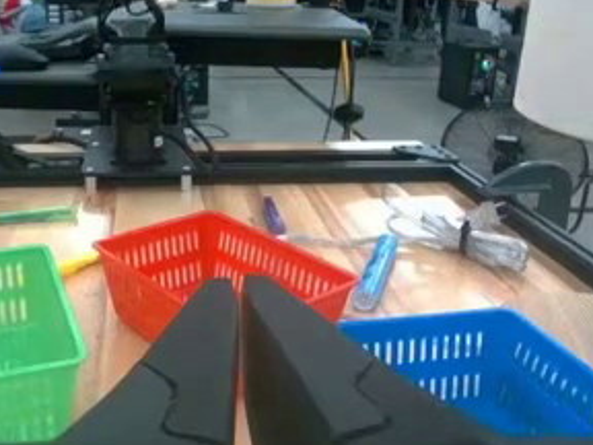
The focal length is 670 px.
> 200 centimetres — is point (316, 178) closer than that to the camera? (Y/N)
Y
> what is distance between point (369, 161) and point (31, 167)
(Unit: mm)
approx. 405 millimetres
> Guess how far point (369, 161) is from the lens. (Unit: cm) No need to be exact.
approx. 84 centimetres
